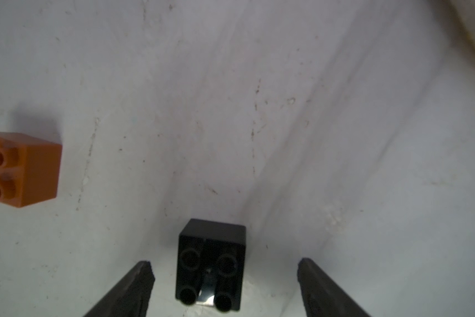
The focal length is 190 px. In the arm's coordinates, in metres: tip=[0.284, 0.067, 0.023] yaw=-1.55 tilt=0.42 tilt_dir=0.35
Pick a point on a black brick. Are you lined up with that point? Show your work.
Black brick: pixel (210, 265)
Going straight down, the gripper lands at: (224, 270)
Offset right in the image ~ -0.005 m
Offset up in the image ~ 0.007 m
Image right, in the arm's axes = (cos(yaw), sin(yaw)) = (cos(-1.55), sin(-1.55)) = (0.021, -1.000)
Image up, in the arm's axes = (-sin(yaw), cos(yaw)) = (1.000, 0.021)
Move = offset right * image right + offset up * image up = -0.005 * (0.021, -1.000) + 0.007 * (1.000, 0.021) = (0.007, 0.005) m
Goal = tip + move = (0.284, 0.067) + (0.007, 0.005) = (0.291, 0.072) m
Distance to move = sqrt(0.007**2 + 0.005**2) = 0.009 m
Lined up (within 0.02 m)? 0.009 < 0.02, so yes
